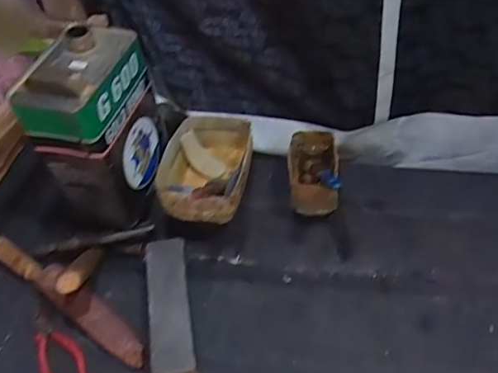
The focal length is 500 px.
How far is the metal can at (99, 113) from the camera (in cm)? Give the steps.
Edges: (49, 47), (147, 212)
Real size ≈ 27.2 cm
Size in the image = √((147 − 49)² + (212 − 47)²) = 192 px
Distance = focal length × real size ÷ size in the image = 500 × 27.2 ÷ 192 = 70.8 cm
